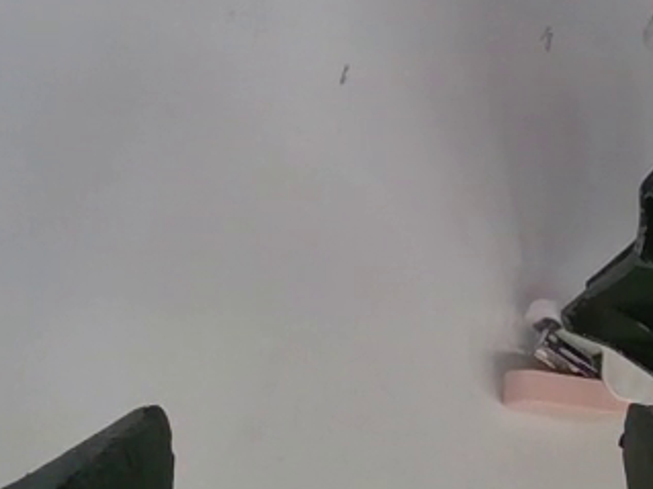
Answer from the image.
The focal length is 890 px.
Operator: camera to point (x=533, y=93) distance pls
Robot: approx. 48.5 centimeters
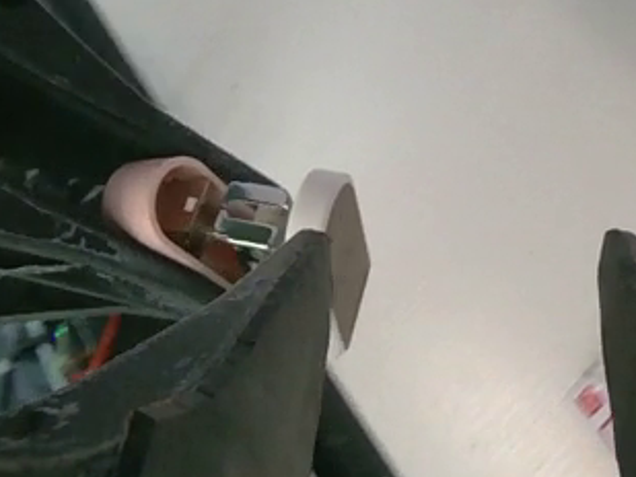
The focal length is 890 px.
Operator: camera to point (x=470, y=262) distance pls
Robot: approx. 41.8 centimeters
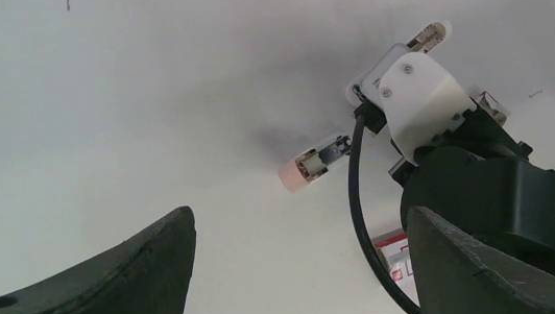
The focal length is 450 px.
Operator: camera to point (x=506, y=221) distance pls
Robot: approx. 19.2 centimeters
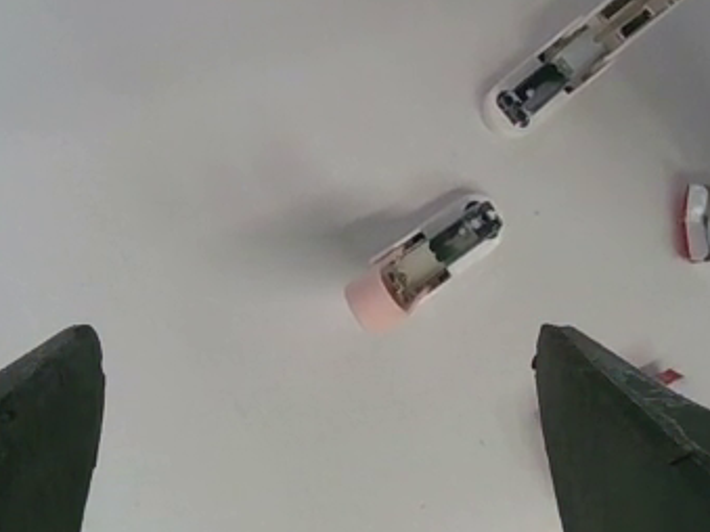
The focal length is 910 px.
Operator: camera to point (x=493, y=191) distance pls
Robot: approx. 41.6 centimeters
